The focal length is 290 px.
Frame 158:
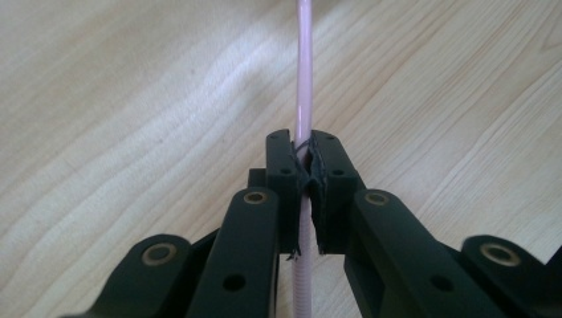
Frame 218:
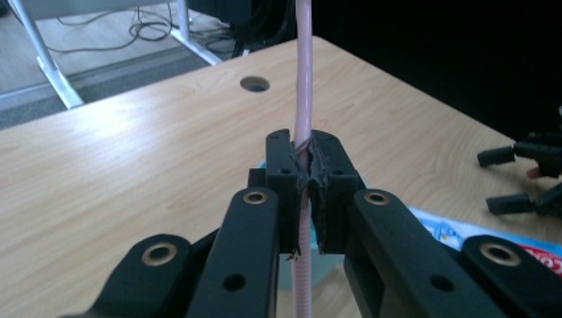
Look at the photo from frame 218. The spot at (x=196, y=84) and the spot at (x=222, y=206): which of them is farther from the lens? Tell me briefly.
The spot at (x=196, y=84) is farther.
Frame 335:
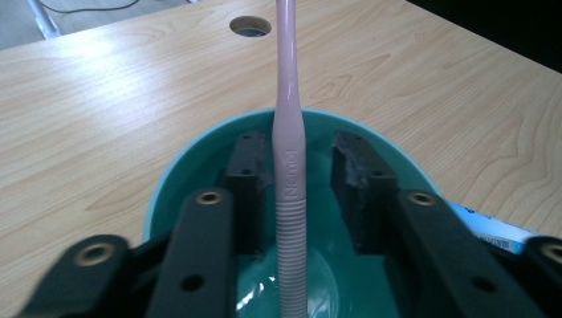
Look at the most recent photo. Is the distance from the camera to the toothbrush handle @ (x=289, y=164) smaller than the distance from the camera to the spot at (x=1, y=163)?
yes
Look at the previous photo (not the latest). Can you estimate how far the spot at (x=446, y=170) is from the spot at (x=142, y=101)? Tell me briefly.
Just about 43.0 cm.
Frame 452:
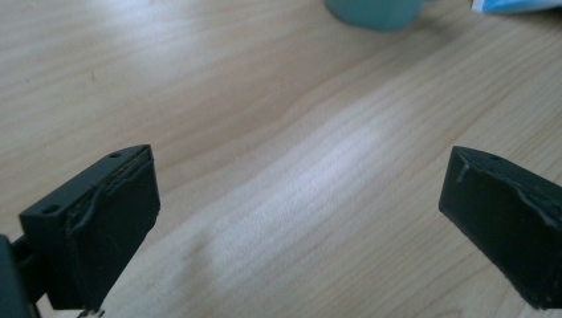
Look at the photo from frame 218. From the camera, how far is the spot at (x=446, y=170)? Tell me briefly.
39.3 cm.
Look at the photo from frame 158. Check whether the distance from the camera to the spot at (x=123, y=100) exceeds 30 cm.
no
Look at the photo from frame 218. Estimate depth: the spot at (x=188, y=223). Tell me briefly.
Roughly 28.2 cm.
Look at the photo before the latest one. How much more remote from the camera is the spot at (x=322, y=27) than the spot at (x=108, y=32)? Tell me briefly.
Roughly 5.1 cm.
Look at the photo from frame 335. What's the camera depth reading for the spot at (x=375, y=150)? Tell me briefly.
Roughly 8.8 cm from the viewpoint.
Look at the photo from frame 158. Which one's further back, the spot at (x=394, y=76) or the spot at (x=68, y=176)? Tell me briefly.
The spot at (x=394, y=76) is the farther one.
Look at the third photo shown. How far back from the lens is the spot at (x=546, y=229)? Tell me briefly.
About 20.5 cm from the camera.
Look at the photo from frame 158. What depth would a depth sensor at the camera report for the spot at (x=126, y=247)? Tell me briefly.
14.5 cm or so.
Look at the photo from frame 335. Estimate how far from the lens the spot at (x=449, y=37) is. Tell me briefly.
Around 36.9 cm.
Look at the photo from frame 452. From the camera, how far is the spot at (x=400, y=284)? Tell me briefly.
Somewhere near 12.6 cm.
